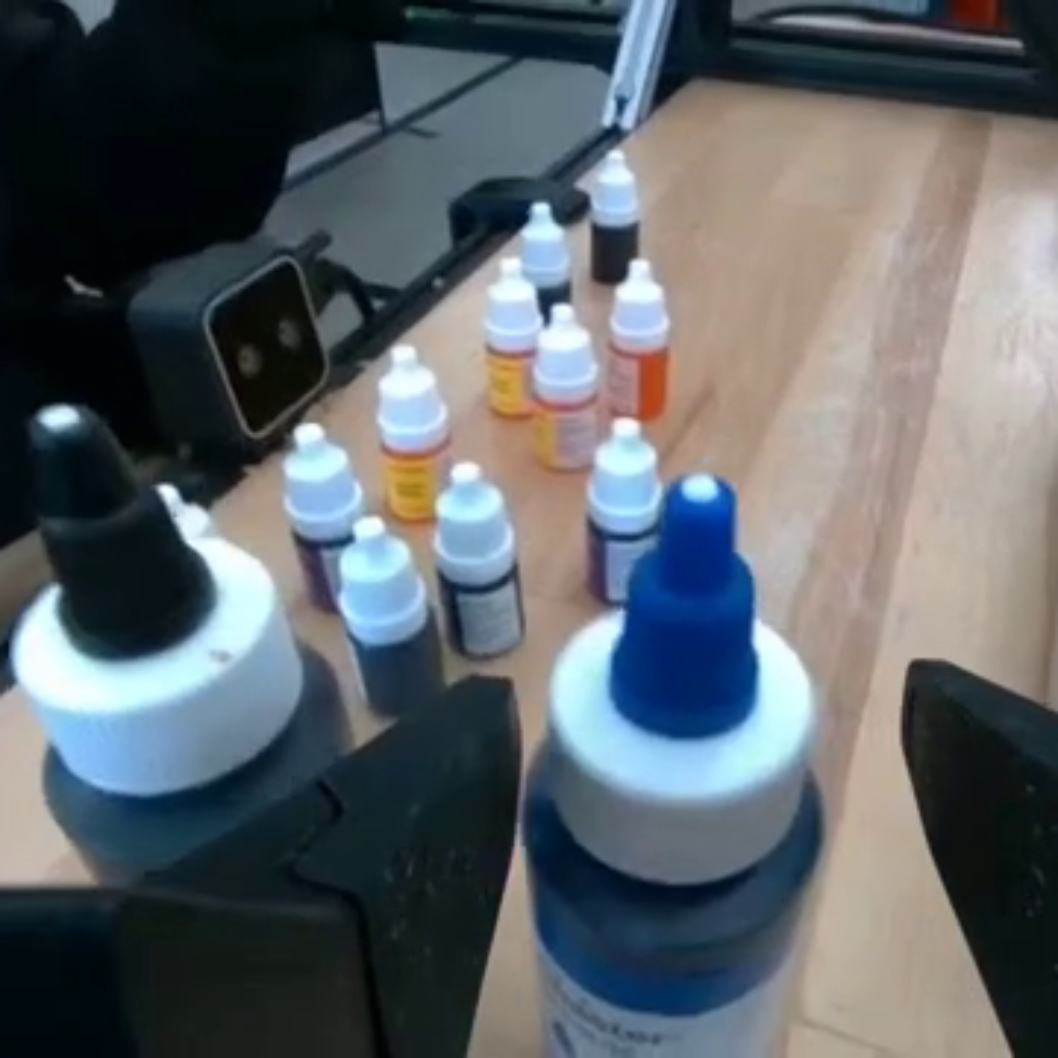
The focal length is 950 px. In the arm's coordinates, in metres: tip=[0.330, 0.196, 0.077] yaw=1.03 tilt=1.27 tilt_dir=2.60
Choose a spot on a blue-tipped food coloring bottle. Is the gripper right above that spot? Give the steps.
Blue-tipped food coloring bottle: pixel (680, 733)
Going straight down, the gripper lands at: (698, 1035)
Gap right in the image ≈ -0.005 m
Gap up in the image ≈ -0.015 m (measured in the arm's xy plane; from this camera angle, the point appears above the landing spot)
Image right, in the arm's axes = (cos(yaw), sin(yaw)) = (cos(1.03), sin(1.03)) = (0.515, 0.857)
Image up, in the arm's axes = (-sin(yaw), cos(yaw)) = (-0.857, 0.515)
Move = gap right × image right + gap up × image up = -0.005 × (0.515, 0.857) + (-0.015) × (-0.857, 0.515) = (0.010, -0.012) m
Goal = tip + move = (0.330, 0.196) + (0.010, -0.012) = (0.340, 0.184) m
Distance to move = √(0.010² + (-0.012)²) = 0.016 m
Lined up (within 0.02 m)? 0.016 < 0.02, so yes
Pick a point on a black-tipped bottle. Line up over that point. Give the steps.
Black-tipped bottle: pixel (151, 683)
Going straight down, the gripper lands at: (698, 1035)
Gap right in the image ≈ -0.059 m
Gap up in the image ≈ -0.007 m (measured in the arm's xy plane; from this camera angle, the point appears above the landing spot)
Image right, in the arm's axes = (cos(yaw), sin(yaw)) = (cos(1.03), sin(1.03)) = (0.515, 0.857)
Image up, in the arm's axes = (-sin(yaw), cos(yaw)) = (-0.857, 0.515)
Move = gap right × image right + gap up × image up = -0.059 × (0.515, 0.857) + (-0.007) × (-0.857, 0.515) = (-0.024, -0.054) m
Goal = tip + move = (0.330, 0.196) + (-0.024, -0.054) = (0.306, 0.142) m
Distance to move = √((-0.024)² + (-0.054)²) = 0.059 m
Already lined up (within 0.02 m)? 0.059 ≥ 0.02, so no
